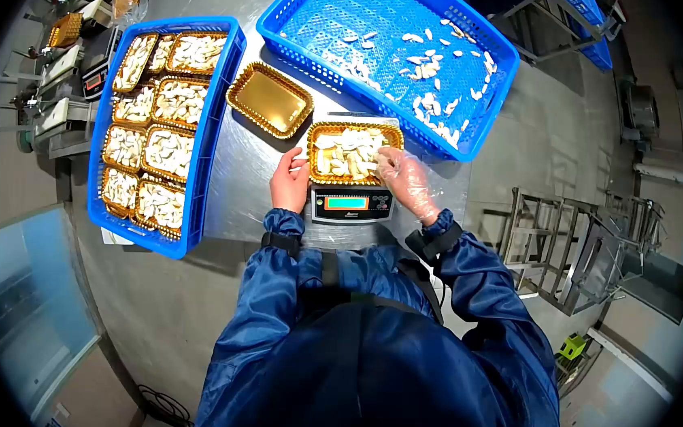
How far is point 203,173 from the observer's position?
20.86 inches

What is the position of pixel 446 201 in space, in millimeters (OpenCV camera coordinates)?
(283, -31, 632)

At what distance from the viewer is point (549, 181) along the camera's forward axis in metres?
1.415

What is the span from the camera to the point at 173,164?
1.636 ft

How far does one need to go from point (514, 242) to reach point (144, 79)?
6.847 ft

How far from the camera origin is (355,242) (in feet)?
2.100

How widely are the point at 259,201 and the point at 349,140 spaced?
279 millimetres

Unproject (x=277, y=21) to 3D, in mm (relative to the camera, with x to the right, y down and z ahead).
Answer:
(-156, -461, 456)

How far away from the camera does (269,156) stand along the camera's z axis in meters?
0.575

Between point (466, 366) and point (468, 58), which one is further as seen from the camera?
point (468, 58)

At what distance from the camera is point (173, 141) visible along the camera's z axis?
494 mm

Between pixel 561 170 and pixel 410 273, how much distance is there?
6.252ft

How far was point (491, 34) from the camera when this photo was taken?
45.3 cm

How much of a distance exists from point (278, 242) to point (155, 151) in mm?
446

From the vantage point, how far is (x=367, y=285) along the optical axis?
0.417 meters

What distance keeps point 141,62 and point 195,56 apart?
0.586ft

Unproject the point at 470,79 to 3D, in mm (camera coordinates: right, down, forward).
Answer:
(358, -368, 550)

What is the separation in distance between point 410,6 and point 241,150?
61.2cm

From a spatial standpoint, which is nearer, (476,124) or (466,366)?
(466,366)

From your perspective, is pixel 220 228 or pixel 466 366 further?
pixel 220 228

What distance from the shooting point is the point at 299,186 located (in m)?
0.423
